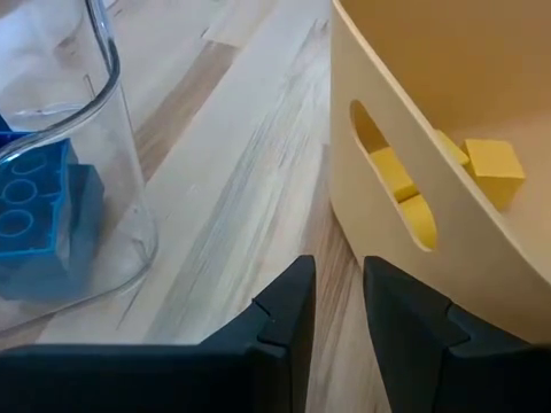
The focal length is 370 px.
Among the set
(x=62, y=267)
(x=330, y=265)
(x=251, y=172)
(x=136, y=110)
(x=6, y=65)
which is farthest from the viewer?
(x=6, y=65)

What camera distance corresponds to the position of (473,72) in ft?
0.643

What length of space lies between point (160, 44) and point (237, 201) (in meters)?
0.157

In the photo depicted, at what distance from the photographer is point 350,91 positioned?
13.6 cm

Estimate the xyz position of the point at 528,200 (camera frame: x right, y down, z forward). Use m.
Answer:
(0.146, -0.004, 0.202)

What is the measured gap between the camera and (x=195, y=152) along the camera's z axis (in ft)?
0.732

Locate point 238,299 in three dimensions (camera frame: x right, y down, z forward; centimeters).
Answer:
(-1.7, 4.3, 17.2)

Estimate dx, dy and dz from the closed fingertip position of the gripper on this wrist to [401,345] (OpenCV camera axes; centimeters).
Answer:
(0.6, 0.8, -3.7)

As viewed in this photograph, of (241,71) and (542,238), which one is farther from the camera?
(241,71)

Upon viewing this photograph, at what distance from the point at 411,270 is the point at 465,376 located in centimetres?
7.7

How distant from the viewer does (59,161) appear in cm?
17.7

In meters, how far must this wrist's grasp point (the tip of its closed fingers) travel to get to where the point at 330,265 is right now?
0.075

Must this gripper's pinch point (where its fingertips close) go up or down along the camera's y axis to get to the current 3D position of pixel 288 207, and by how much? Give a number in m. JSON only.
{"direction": "up", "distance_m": 0.020}

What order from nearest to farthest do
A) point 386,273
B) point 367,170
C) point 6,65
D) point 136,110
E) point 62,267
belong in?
point 386,273, point 367,170, point 62,267, point 136,110, point 6,65

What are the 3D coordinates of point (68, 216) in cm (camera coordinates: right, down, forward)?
(-9.0, 0.4, 16.9)

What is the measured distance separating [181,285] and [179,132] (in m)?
0.100

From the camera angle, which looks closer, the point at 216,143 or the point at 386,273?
the point at 386,273

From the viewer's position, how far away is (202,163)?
218 millimetres

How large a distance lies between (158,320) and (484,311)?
131 mm

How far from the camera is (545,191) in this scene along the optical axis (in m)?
0.205

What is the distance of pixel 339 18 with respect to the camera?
129mm

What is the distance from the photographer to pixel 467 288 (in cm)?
9.3

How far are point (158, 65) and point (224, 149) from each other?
0.308 feet

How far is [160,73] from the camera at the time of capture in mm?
263

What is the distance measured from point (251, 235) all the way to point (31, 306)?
101 millimetres

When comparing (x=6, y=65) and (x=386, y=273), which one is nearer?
(x=386, y=273)

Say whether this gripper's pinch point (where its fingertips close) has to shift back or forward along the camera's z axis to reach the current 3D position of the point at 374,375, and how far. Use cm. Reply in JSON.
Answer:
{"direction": "forward", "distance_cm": 4.5}
